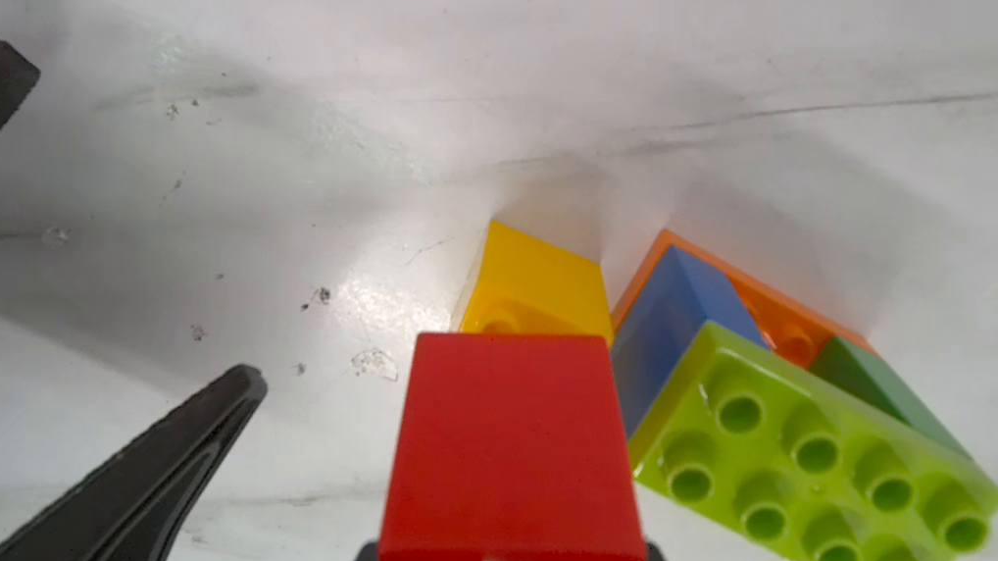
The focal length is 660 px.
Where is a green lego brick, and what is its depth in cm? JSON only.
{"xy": [759, 445], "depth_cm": 12.2}
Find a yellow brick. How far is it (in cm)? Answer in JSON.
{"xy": [537, 285], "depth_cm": 15.0}
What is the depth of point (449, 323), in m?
0.183
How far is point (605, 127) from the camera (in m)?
0.164
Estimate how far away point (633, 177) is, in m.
0.167
